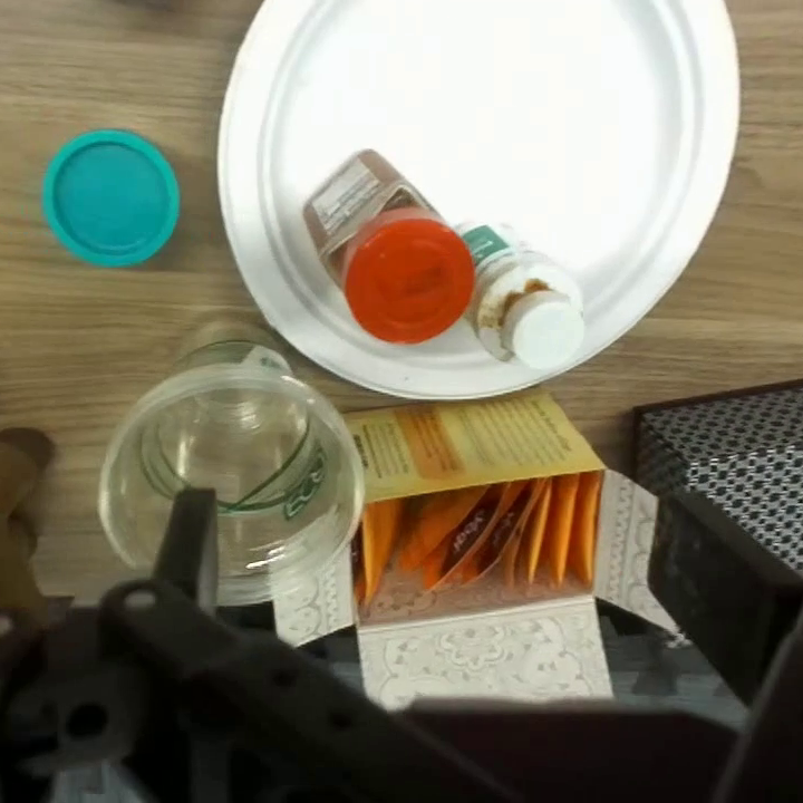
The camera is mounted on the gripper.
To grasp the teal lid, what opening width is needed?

Roughly 2.0 inches.

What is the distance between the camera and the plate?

Roughly 13.9 inches.

